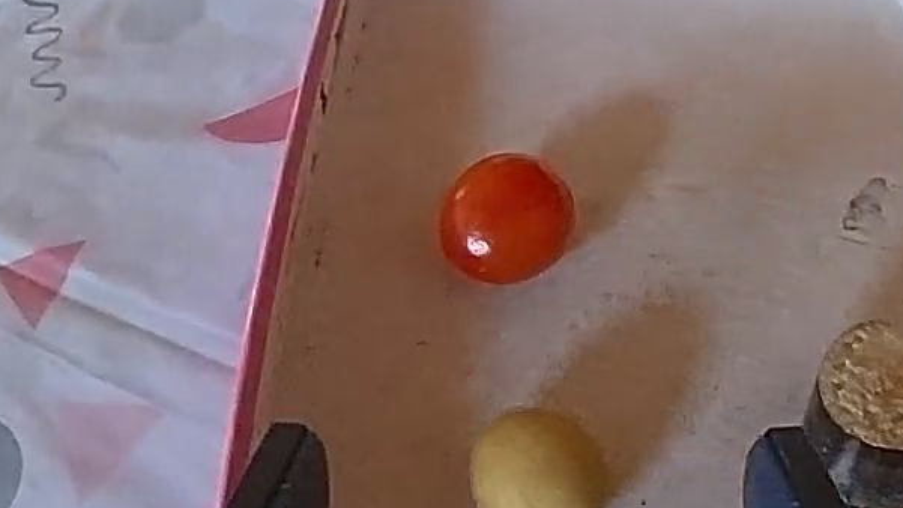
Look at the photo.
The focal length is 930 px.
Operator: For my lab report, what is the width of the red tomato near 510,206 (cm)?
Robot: Approx. 3.0 cm
